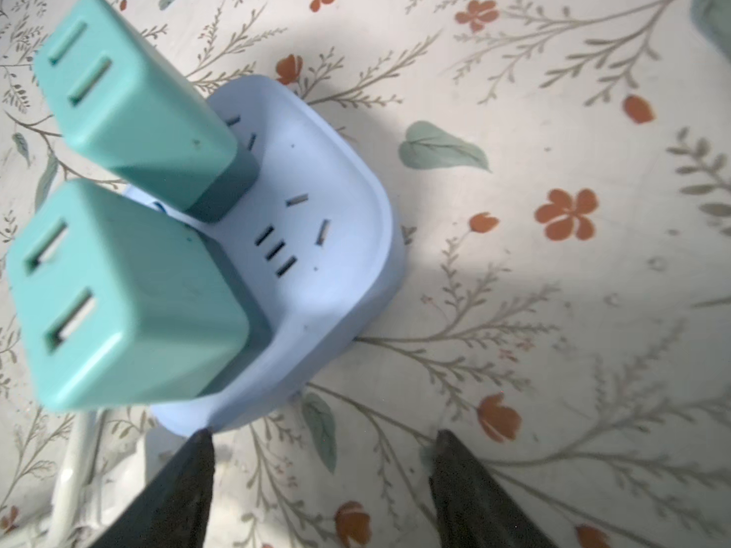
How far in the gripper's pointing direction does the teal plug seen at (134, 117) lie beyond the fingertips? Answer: 1.6 centimeters or so.
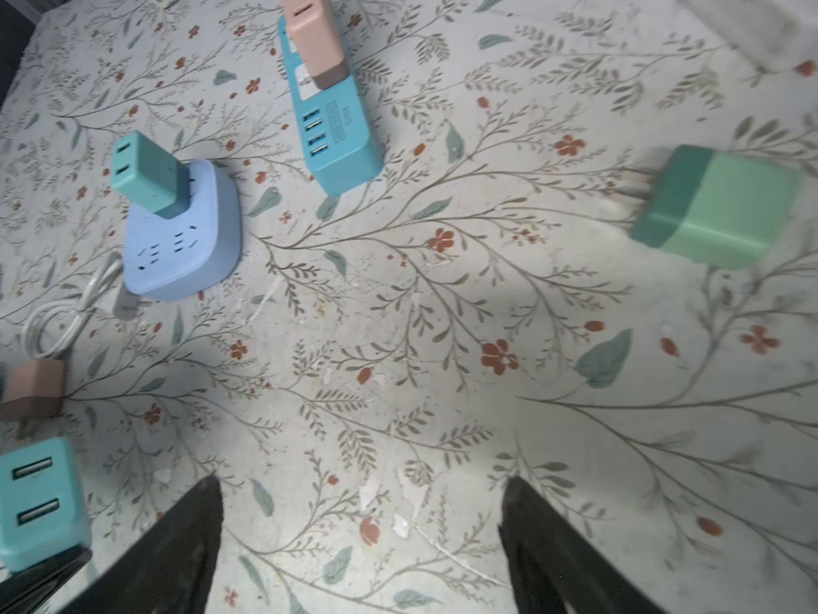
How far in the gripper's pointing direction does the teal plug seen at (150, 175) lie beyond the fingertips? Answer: 19.2 centimeters or so.
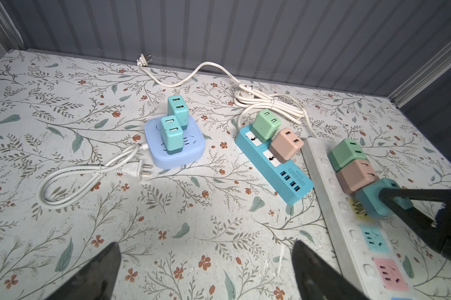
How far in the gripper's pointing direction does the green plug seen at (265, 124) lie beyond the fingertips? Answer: 23.5 centimeters or so.
